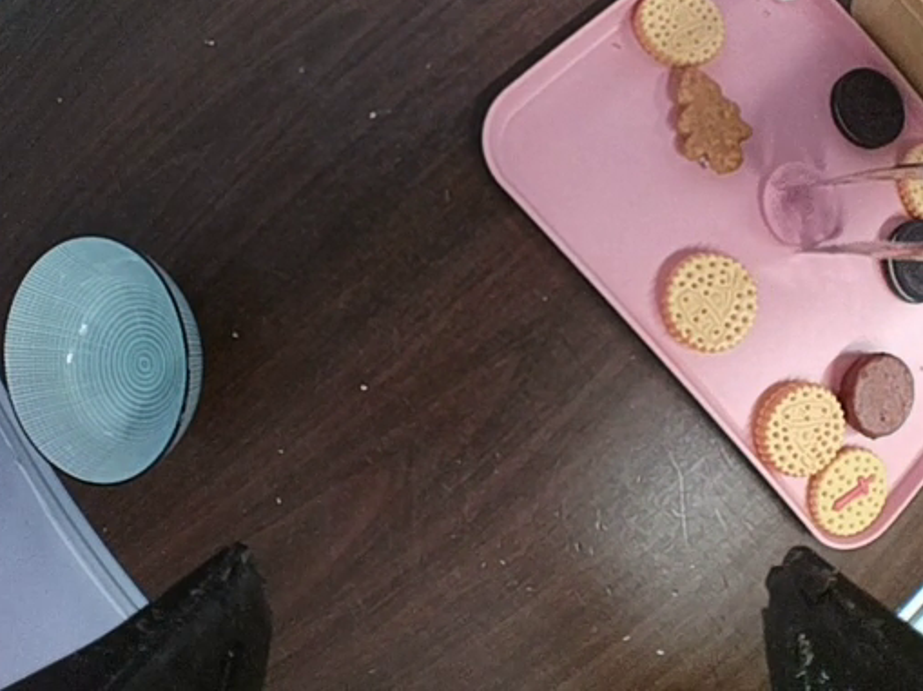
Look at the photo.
Q1. To switch this shot from landscape to portrait, suppose you rotate it a quarter turn to the right, clockwise. Would the brown cookie at <876, 396> then sit above or below the tan cookie at <709, 291>?
A1. below

Q2. If the picture loses rows of pixels from its top, does the brown cookie at <876, 396> outlast the tan cookie at <709, 291>?
A2. yes

Q3. Poking the brown cookie at <876, 396> so it drifts away from the tan cookie at <709, 291>: left or right side, as the camera sees it?
A3. left

Q4. If you slide a sheet of paper down over the printed photo from its top edge, which of the brown cookie at <876, 396> or the tan cookie at <709, 291> gets hidden first?
A4. the tan cookie

